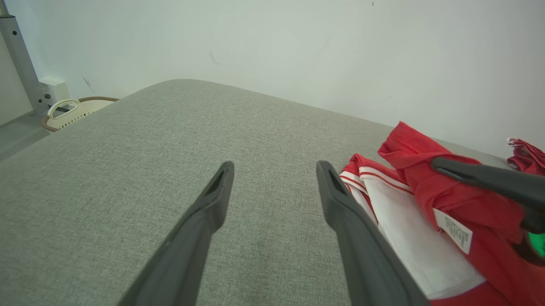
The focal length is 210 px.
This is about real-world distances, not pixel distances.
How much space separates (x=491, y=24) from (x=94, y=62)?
1114 millimetres

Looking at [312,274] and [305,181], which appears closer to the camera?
[312,274]

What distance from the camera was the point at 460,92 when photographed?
55.3 centimetres

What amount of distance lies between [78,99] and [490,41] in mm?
1209

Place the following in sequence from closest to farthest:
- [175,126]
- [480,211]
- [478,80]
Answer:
[480,211] → [175,126] → [478,80]

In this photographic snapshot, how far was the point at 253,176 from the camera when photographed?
0.229m

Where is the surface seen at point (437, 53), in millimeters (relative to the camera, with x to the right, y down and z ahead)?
(437, -246, 515)

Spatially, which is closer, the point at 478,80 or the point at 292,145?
the point at 292,145

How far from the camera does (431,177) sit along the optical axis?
0.173 metres

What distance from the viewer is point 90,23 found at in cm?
57.5

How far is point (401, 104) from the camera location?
1.936 ft

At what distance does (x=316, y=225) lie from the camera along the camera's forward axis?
0.644ft

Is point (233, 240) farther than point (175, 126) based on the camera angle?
No

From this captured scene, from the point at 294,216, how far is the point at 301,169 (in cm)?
6.4

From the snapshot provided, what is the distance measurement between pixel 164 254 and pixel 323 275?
146mm

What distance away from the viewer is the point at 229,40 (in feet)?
1.844

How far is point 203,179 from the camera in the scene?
0.217 metres

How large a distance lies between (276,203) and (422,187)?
132 millimetres

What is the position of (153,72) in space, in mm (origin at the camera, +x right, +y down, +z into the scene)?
(-356, -233, 626)

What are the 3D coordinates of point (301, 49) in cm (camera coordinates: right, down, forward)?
(8.5, -26.4, 55.3)

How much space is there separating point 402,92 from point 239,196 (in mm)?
585

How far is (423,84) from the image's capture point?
557 millimetres

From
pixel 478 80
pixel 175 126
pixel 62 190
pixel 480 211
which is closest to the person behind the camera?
pixel 480 211
